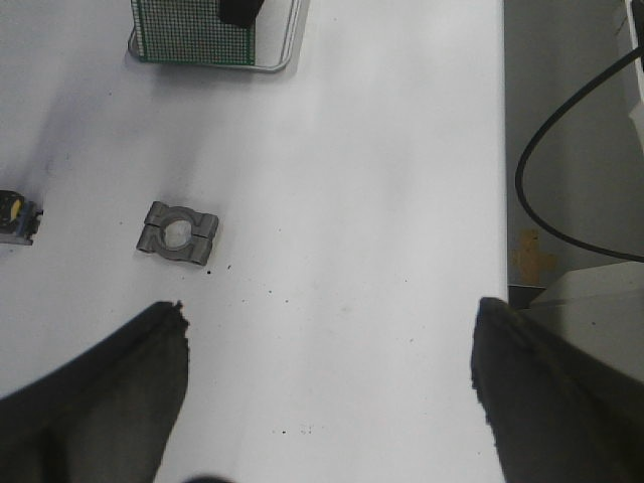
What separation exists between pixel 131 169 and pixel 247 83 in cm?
12.1

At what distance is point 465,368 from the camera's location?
1.072 feet

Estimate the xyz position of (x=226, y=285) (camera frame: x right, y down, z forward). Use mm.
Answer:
(-70, 48, 358)

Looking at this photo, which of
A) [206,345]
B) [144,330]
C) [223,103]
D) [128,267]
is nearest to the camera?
[144,330]

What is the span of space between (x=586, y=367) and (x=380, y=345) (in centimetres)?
26.4

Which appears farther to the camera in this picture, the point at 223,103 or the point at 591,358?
the point at 223,103

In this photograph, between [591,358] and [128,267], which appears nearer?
[591,358]

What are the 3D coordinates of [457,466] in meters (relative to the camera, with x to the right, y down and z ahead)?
(0.083, 0.152, 0.306)

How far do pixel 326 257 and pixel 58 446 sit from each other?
299 millimetres

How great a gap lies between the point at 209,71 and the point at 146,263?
177 mm

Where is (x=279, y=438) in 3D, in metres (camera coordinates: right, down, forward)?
(-0.028, 0.140, 0.318)

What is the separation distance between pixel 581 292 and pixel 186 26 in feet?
2.489

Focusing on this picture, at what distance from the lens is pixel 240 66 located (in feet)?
1.401

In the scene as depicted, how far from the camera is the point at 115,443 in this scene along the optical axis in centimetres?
8.0

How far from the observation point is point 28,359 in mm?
345

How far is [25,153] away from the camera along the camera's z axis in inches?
16.20

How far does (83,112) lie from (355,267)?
26.9 cm

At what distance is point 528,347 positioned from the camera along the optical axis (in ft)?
0.288

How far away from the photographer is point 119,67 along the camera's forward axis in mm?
441

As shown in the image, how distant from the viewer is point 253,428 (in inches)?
12.64

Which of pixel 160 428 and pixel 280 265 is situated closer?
pixel 160 428

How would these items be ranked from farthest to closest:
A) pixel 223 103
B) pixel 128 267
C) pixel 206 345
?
pixel 223 103, pixel 128 267, pixel 206 345

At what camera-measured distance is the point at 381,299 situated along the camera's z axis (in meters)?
0.348
